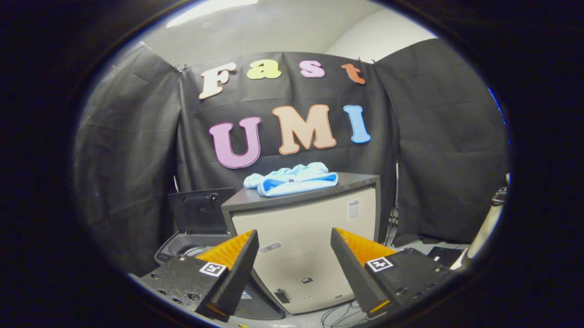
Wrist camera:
(1) Guess how far the beige box-shaped cabinet at (301, 227) is from the lens. [millimeters]
Solution: 289 millimeters
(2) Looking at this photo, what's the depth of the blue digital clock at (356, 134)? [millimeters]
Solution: I don't see the blue digital clock anywhere in the frame.
